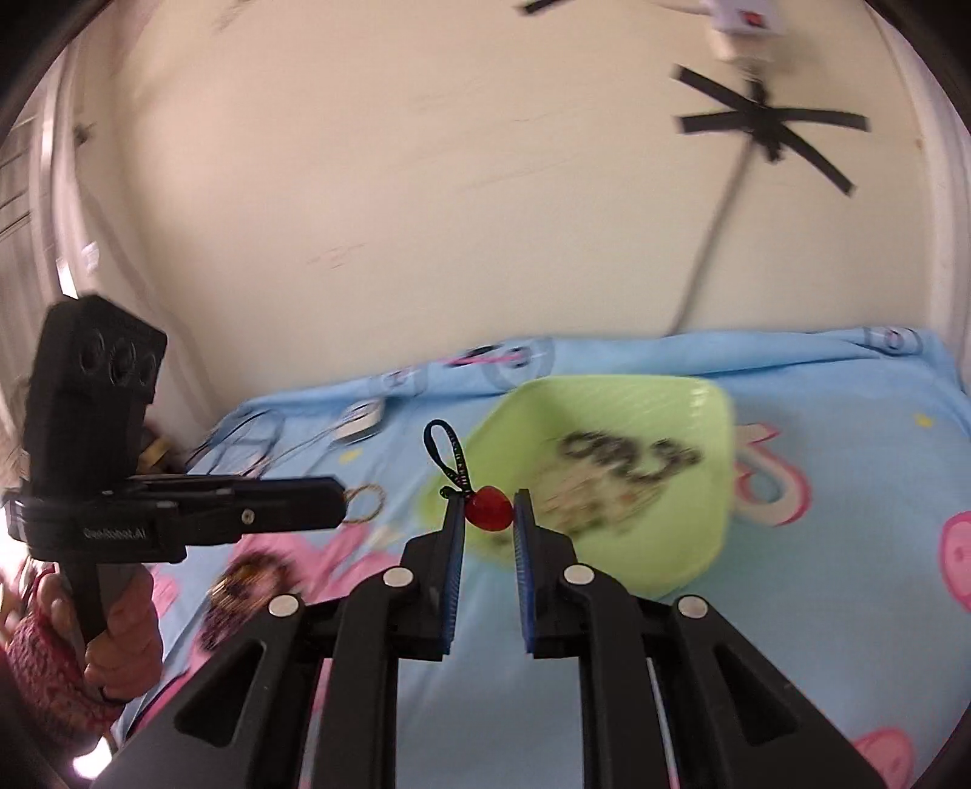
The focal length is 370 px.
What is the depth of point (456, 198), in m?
0.339
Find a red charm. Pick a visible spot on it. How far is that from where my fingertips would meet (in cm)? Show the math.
Where the fingertips would meet: at (491, 517), depth ≈ 12.9 cm
Red charm: at (487, 508), depth ≈ 13.1 cm
Ahead = object depth - fingertip depth = 13.1 - 12.9 = 0.2 cm
Right of the fingertips ≈ -0.2 cm
Down from the fingertips ≈ -0.3 cm
Distance = √(ahead² + right² + down²) = √(0.2² + (-0.2)² + (-0.3)²) = 0.4 cm
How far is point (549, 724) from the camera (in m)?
0.133
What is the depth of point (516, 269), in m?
0.369
